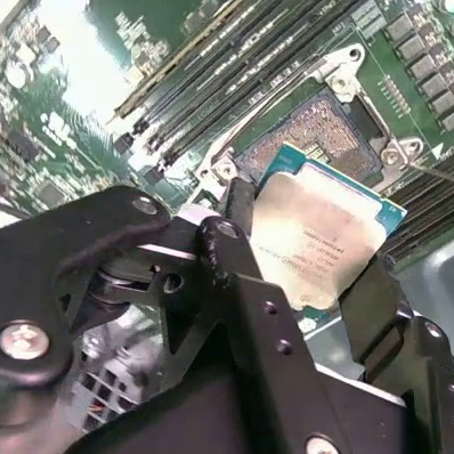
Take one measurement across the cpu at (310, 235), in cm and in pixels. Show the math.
Actual span ~ 4.1 cm
Edges: (255, 204), (364, 266)
Apparent span = sqrt((364 - 255)**2 + (266 - 204)**2) = 125 px
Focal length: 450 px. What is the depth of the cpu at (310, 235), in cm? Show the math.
Distance = focal length * actual span / apparent span = 450 * 4.1 / 125 = 14.8 cm
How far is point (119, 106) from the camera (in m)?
0.220
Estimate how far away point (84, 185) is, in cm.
24.3
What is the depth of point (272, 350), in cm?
7.6
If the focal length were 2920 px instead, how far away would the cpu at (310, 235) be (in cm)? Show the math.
Distance = focal length * actual span / apparent span = 2920 * 4.1 / 125 = 95.8 cm
